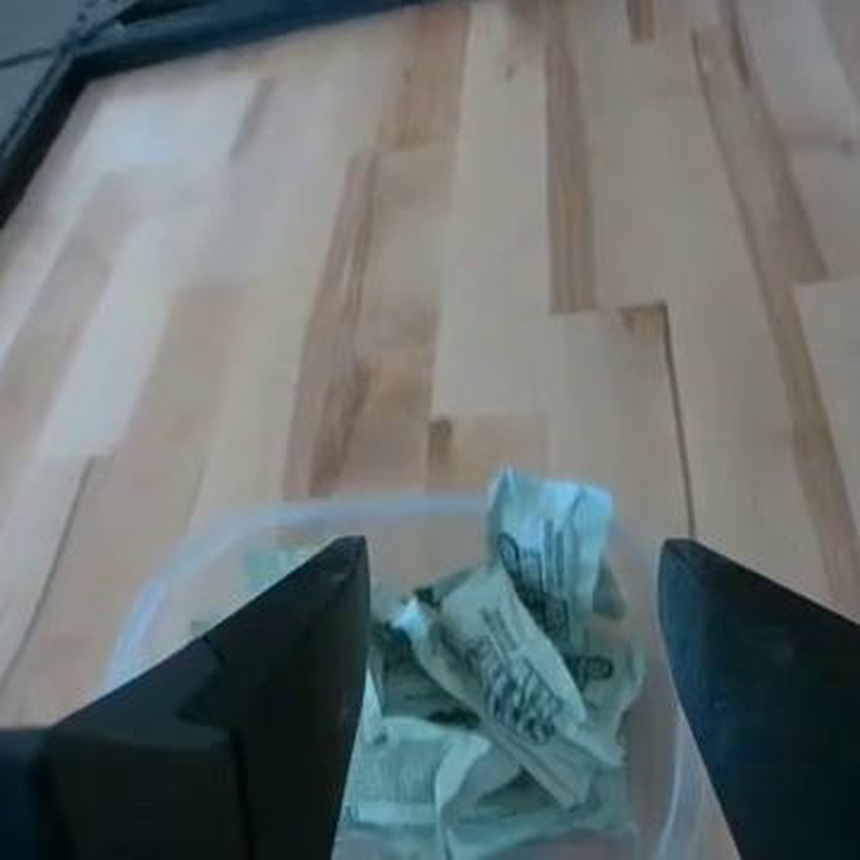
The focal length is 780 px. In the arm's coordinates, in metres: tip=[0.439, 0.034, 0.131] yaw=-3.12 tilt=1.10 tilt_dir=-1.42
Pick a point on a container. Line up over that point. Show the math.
Container: pixel (426, 529)
Spot straight below the gripper: (581, 762)
Error right in the picture ≈ -0.045 m
Error up in the picture ≈ 0.090 m
Picture right, in the arm's axes = (cos(yaw), sin(yaw)) = (cos(-3.12), sin(-3.12)) = (-1.000, -0.022)
Picture up, in the arm's axes = (-sin(yaw), cos(yaw)) = (0.022, -1.000)
Move = error right × picture right + error up × picture up = -0.045 × (-1.000, -0.022) + 0.090 × (0.022, -1.000) = (0.047, -0.089) m
Goal = tip + move = (0.439, 0.034) + (0.047, -0.089) = (0.486, -0.055) m
Distance to move = √(0.047² + (-0.089)²) = 0.101 m
Lined up to begin with (within 0.02 m)? 0.101 ≥ 0.02, so no
